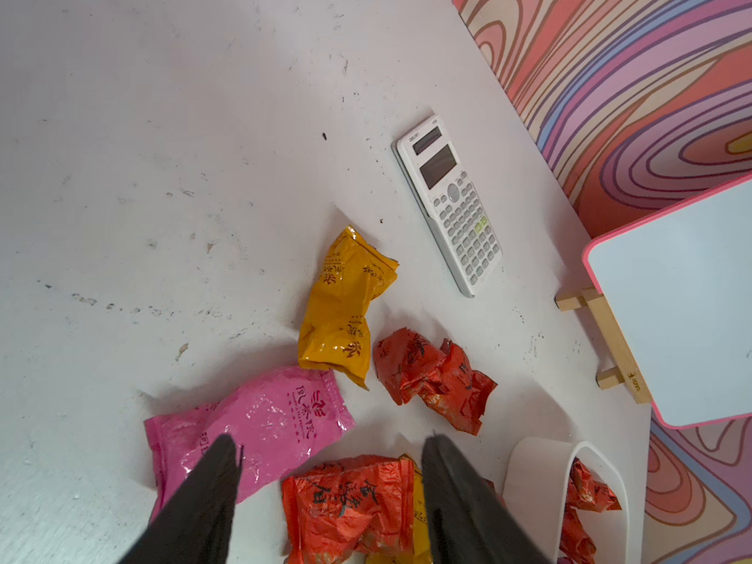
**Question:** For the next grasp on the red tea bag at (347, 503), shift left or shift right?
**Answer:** right

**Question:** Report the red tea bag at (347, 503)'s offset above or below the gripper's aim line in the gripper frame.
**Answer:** 16.0 cm down

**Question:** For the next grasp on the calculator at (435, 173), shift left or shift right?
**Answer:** right

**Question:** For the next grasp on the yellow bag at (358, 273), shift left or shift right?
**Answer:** right

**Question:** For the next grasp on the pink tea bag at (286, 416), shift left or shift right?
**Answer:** left

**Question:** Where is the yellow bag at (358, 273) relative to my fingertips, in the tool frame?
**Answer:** 2.1 cm right, 4.4 cm down, 16.3 cm forward

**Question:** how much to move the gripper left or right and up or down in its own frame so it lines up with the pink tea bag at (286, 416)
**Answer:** 2.7 cm left, 10.1 cm down

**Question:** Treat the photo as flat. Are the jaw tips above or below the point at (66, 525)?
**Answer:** above

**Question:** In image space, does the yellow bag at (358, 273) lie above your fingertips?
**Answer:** yes

